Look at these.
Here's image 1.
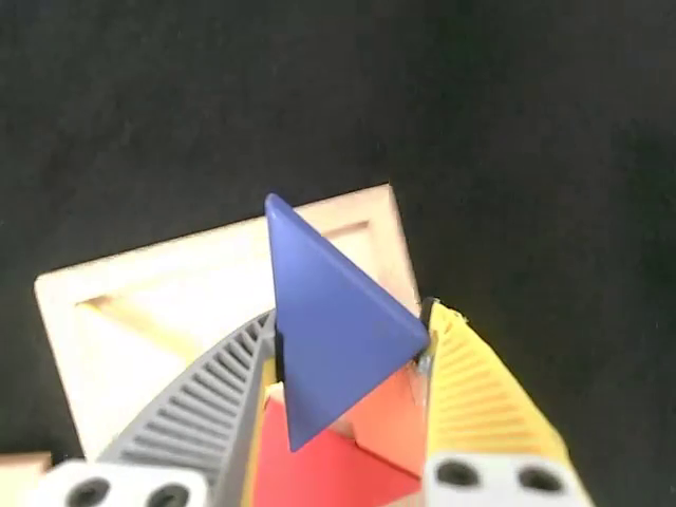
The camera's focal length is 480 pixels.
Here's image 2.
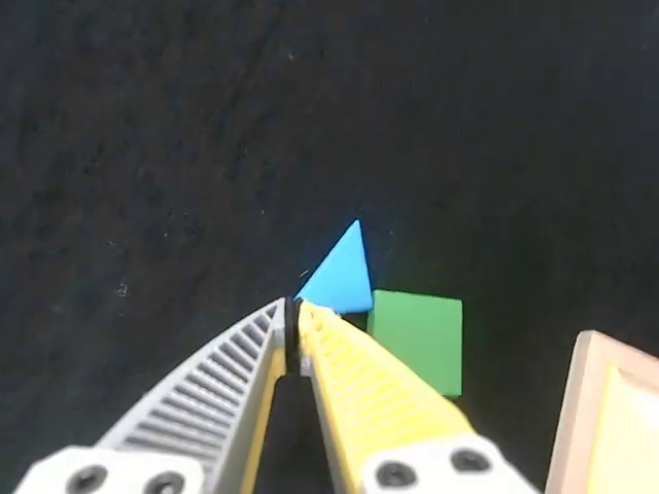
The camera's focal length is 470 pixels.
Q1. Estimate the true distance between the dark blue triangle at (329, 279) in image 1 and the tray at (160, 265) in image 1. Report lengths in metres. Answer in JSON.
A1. {"answer_m": 0.078}

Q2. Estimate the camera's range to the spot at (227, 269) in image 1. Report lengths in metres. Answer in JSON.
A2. {"answer_m": 0.168}

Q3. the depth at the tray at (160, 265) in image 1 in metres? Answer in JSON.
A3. {"answer_m": 0.162}

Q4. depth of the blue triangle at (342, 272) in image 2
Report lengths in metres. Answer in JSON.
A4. {"answer_m": 0.172}

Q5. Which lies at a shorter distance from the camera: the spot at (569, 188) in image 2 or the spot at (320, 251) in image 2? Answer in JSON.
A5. {"answer": "spot at (320, 251) in image 2"}

